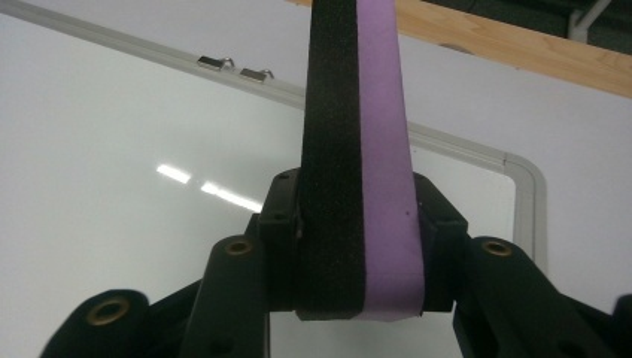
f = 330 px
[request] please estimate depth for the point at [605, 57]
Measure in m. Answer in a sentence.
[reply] The range from the camera to the point at [605, 57] is 0.315 metres.
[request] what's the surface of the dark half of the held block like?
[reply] grainy and speckled
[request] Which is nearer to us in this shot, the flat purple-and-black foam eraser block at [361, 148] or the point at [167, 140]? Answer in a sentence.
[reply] When the flat purple-and-black foam eraser block at [361, 148] and the point at [167, 140] are compared by distance to the camera, the closer is the flat purple-and-black foam eraser block at [361, 148].
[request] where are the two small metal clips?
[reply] they're on the edge of the whiteboard's frame.
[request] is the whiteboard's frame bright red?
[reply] no, the whiteboard's frame is grey.
